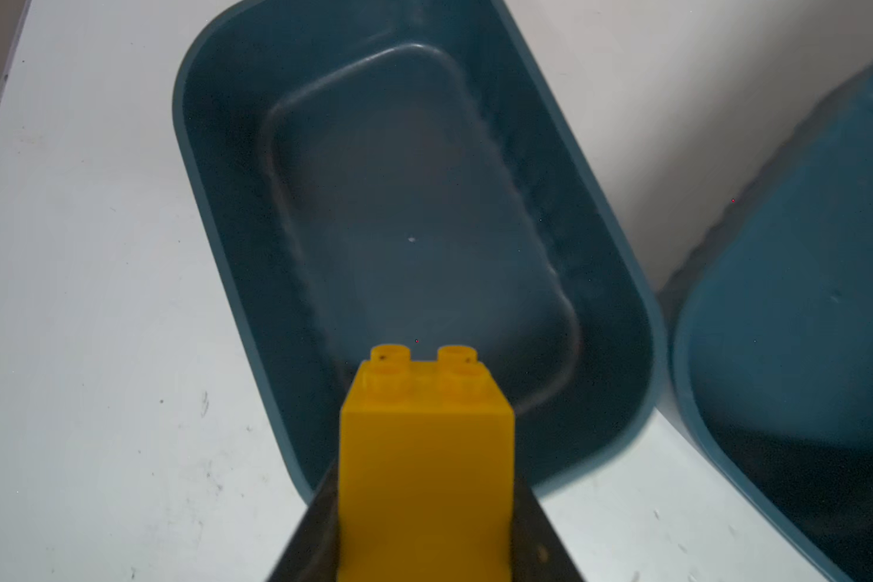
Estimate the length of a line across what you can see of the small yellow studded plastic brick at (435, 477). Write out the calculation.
True span ≈ 3.1 cm
Opposite edges: (339, 476), (512, 479)
Apparent span = √((512 − 339)² + (479 − 476)²) = 173 px
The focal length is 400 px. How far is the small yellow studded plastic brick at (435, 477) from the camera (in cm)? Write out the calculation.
Depth = focal length × true span ÷ apparent span = 400 × 3.1 ÷ 173 = 7.2 cm
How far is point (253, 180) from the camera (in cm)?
23.2
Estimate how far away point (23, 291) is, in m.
0.249
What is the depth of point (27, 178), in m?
0.260
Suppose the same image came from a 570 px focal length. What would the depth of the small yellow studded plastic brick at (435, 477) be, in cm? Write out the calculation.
Depth = focal length × true span ÷ apparent span = 570 × 3.1 ÷ 173 = 10.2 cm
